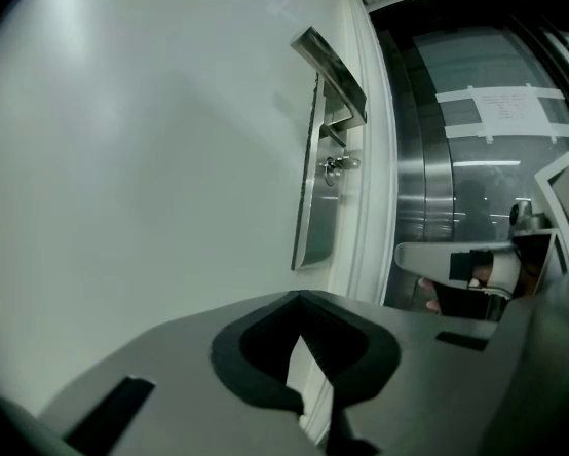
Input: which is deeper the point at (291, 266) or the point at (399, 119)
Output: the point at (399, 119)
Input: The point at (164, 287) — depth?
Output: 0.098 m
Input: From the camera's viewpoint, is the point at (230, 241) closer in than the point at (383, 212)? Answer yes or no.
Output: yes
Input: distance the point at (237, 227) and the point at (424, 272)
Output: 0.159 m
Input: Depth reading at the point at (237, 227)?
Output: 0.133 m
